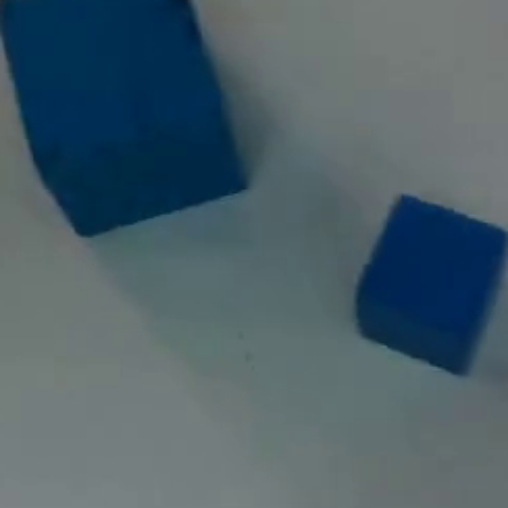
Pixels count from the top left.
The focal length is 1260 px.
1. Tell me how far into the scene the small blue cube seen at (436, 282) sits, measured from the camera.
0.31 meters
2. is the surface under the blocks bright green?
No, the surface is a plain pale grey.
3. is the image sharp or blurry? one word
Blurry
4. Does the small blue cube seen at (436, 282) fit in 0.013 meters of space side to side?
no
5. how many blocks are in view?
There are two blocks in view.
